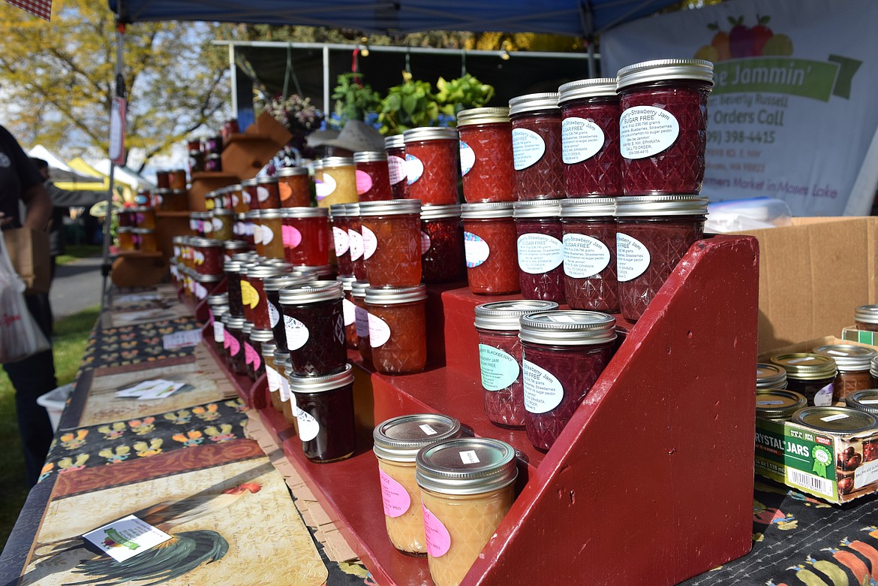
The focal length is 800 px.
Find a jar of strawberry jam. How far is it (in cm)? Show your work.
Position in the image: (561, 366)
Edges: (533, 445), (580, 311)
Size in the image = sqrt((580 - 533)^2 + (445 - 311)^2) = 142 px
Real size: about 10.5 cm
Distance from the camera = focal length * real size / size in the image = 800 * 10.5 / 142 = 59.2 cm
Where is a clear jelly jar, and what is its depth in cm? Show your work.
Position in the image: (402, 472)
Edges: (398, 550), (413, 415)
Size in the image = sqrt((413 - 398)^2 + (550 - 415)^2) = 136 px
Real size: about 10.9 cm
Distance from the camera = focal length * real size / size in the image = 800 * 10.9 / 136 = 64.1 cm
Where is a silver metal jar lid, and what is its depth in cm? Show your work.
Position in the image: (466, 466)
Edges: (415, 468), (515, 463)
Size in the image = sqrt((515 - 415)^2 + (468 - 463)^2) = 100 px
Real size: about 7.2 cm
Distance from the camera = focal length * real size / size in the image = 800 * 7.2 / 100 = 57.6 cm
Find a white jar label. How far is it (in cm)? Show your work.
Position in the image: (646, 131)
Edges: (619, 140), (677, 121)
Size in the image = sqrt((677 - 619)^2 + (140 - 121)^2) = 61 px
Real size: about 4.7 cm
Distance from the camera = focal length * real size / size in the image = 800 * 4.7 / 61 = 61.6 cm
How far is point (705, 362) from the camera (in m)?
0.595
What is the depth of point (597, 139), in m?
0.667
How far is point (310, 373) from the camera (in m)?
0.833
